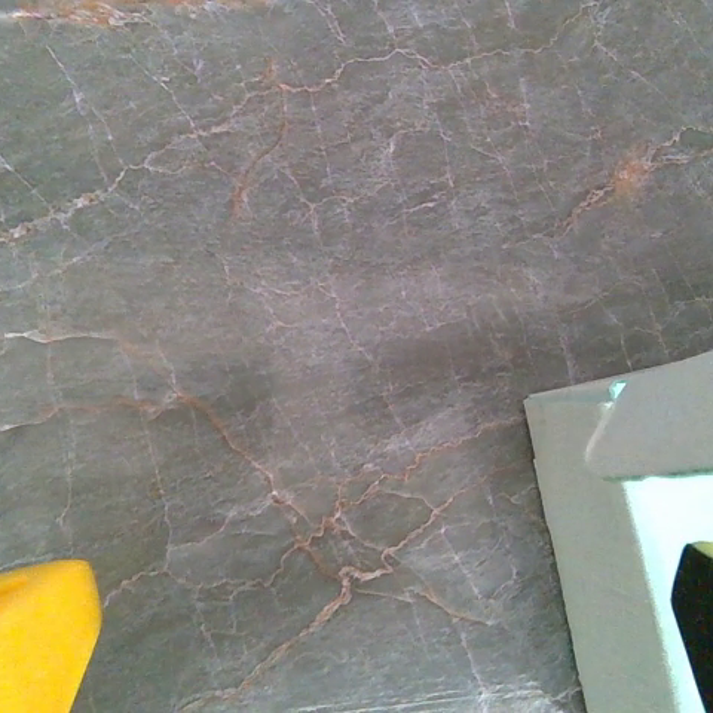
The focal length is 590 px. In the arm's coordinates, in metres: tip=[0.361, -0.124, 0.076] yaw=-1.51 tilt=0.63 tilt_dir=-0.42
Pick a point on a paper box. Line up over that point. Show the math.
Paper box: at (612, 453)
Where the gripper would land: (310, 512)
Gap right in the image ≈ 0.064 m
Gap up in the image ≈ 0.015 m
Image right, in the arm's axes = (cos(yaw), sin(yaw)) = (cos(-1.51), sin(-1.51)) = (0.061, -0.998)
Image up, in the arm's axes = (-sin(yaw), cos(yaw)) = (0.998, 0.061)
Move = gap right · image right + gap up · image up = 0.064 · (0.061, -0.998) + 0.015 · (0.998, 0.061) = (0.019, -0.063) m
Target = tip + move = (0.361, -0.124) + (0.019, -0.063) = (0.380, -0.187) m
Length of the move = √(0.019² + (-0.063)²) = 0.066 m
Lined up already (within 0.02 m)? 0.066 ≥ 0.02, so no
